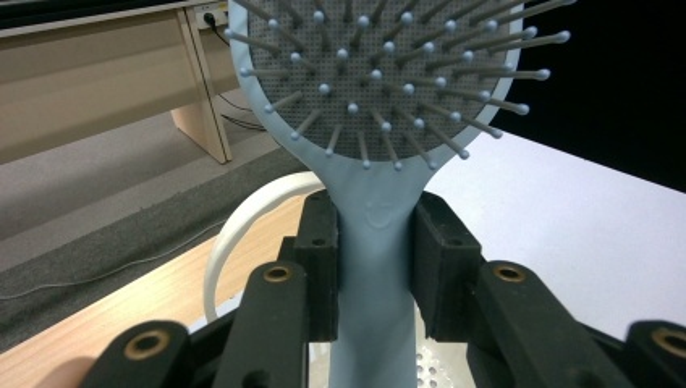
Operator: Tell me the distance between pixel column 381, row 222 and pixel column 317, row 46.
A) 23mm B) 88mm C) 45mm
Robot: C) 45mm
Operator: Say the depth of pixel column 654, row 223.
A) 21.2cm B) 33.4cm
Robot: B) 33.4cm
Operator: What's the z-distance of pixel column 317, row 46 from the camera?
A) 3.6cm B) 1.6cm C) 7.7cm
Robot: C) 7.7cm
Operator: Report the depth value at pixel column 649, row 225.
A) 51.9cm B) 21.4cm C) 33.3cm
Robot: C) 33.3cm
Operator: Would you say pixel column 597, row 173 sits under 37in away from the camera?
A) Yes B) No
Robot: A) Yes
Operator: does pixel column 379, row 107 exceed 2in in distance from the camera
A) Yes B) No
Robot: A) Yes
